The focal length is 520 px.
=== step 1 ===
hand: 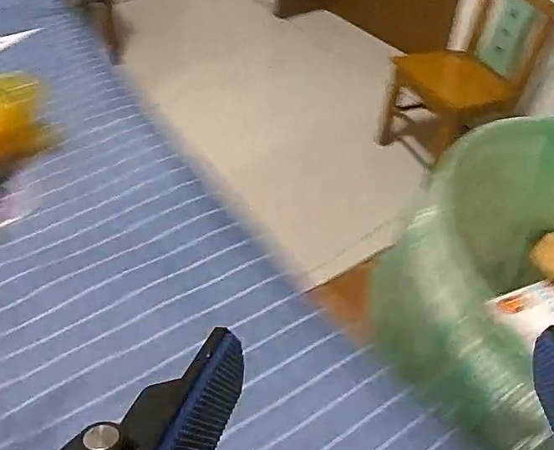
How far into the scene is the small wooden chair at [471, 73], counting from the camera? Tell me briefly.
Around 126.9 cm.
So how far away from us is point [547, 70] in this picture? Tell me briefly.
Roughly 118.3 cm.
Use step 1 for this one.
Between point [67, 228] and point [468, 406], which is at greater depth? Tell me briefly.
My answer is point [67, 228].
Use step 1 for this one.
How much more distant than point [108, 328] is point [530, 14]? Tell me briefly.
by 92.8 cm
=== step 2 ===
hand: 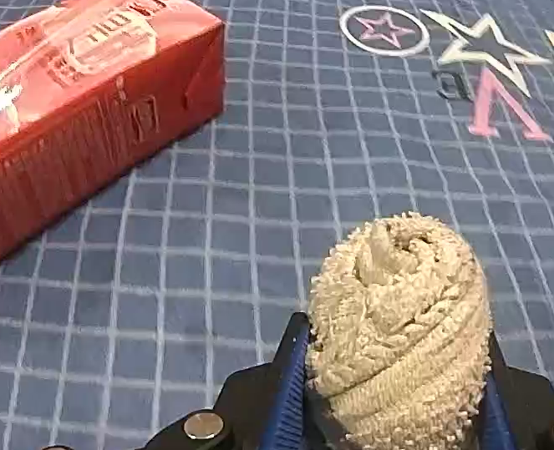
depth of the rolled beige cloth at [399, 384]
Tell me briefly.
Looks like 8.8 cm.
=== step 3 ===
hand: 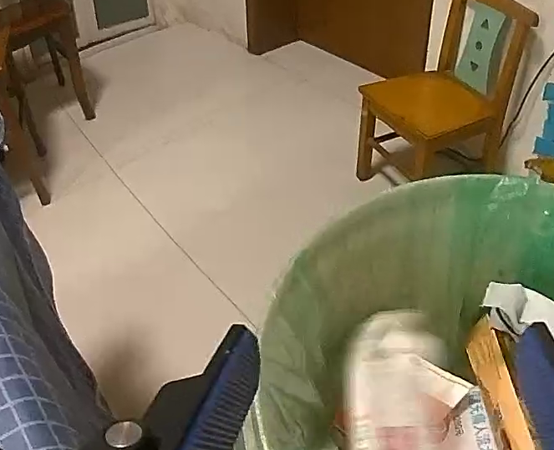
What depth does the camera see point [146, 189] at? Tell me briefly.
Roughly 153.0 cm.
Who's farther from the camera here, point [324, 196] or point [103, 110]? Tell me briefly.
Point [103, 110] is more distant.
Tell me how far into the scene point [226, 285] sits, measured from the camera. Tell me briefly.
Its depth is about 124.2 cm.
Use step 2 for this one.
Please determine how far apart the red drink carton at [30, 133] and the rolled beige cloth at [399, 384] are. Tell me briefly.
They're about 10.1 cm apart.
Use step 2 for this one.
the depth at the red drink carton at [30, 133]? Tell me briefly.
Its depth is about 11.4 cm.
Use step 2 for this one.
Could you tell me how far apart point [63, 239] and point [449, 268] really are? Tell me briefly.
Looks like 10.1 cm.
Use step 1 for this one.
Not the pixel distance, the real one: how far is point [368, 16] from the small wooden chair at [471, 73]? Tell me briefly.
Approximately 80.1 cm.
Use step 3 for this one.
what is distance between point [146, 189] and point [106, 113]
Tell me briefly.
Roughly 53.7 cm in a straight line.
